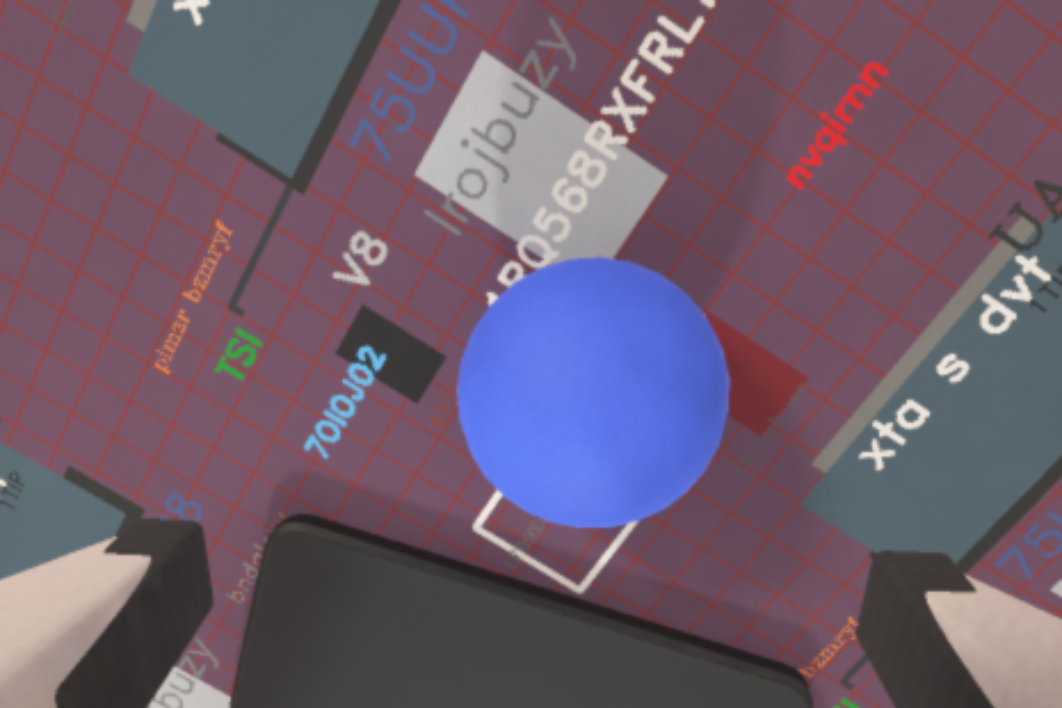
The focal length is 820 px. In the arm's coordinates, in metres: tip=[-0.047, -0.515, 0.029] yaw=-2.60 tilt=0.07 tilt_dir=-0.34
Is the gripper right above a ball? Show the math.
Ball: at (592, 393)
Going straight down, the gripper lands at: (553, 406)
Offset right in the image ~ 0.006 m
Offset up in the image ~ 0.002 m
Image right, in the arm's axes = (cos(yaw), sin(yaw)) = (cos(-2.60), sin(-2.60)) = (-0.857, -0.516)
Image up, in the arm's axes = (-sin(yaw), cos(yaw)) = (0.516, -0.857)
Move = offset right * image right + offset up * image up = 0.006 * (-0.857, -0.516) + 0.002 * (0.516, -0.857) = (-0.004, -0.005) m
New position = tip + move = (-0.047, -0.515) + (-0.004, -0.005) = (-0.051, -0.520) m
Distance to move = sqrt((-0.004)**2 + (-0.005)**2) = 0.006 m
Lined up (within 0.02 m)? 0.006 < 0.02, so yes
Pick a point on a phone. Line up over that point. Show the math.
Phone: at (512, 695)
Going straight down, the gripper lands at: (553, 406)
Offset right in the image ~ -0.008 m
Offset up in the image ~ -0.093 m
Image right, in the arm's axes = (cos(yaw), sin(yaw)) = (cos(-2.60), sin(-2.60)) = (-0.857, -0.516)
Image up, in the arm's axes = (-sin(yaw), cos(yaw)) = (0.516, -0.857)
Move = offset right * image right + offset up * image up = -0.008 * (-0.857, -0.516) + (-0.093) * (0.516, -0.857) = (-0.041, 0.084) m
New position = tip + move = (-0.047, -0.515) + (-0.041, 0.084) = (-0.088, -0.431) m
Distance to move = sqrt((-0.041)**2 + 0.084**2) = 0.093 m
Lined up already (within 0.02 m)? 0.093 >= 0.02, so no
